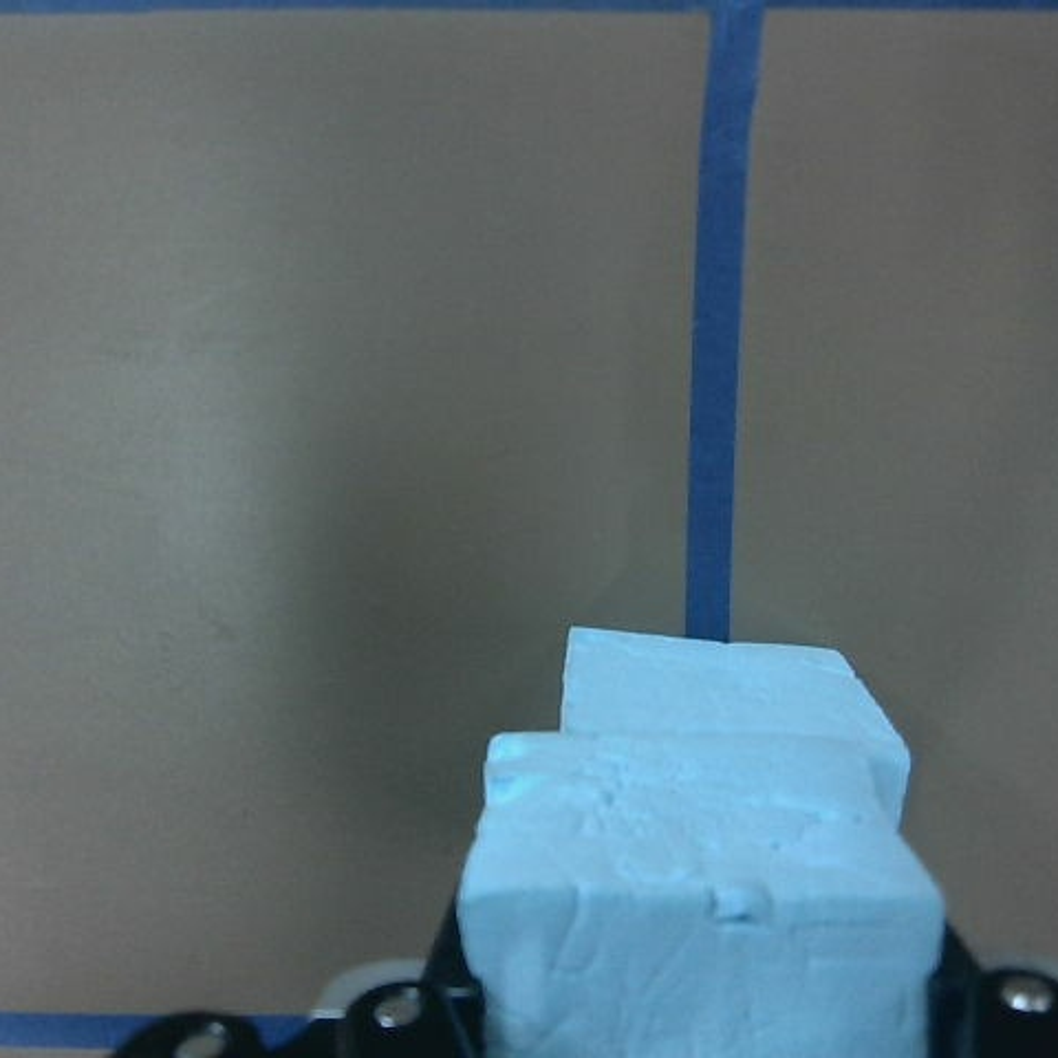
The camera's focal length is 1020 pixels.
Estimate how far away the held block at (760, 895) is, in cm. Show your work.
Actual span ≈ 5.9 cm
Endpoints: (459, 895), (937, 895)
Span in the image = 937 - 459 = 478 px
Distance = focal length * actual span / span in the image = 1020 * 5.9 / 478 = 12.6 cm
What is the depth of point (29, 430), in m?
0.222
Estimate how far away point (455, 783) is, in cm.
23.8
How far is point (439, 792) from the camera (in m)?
0.238
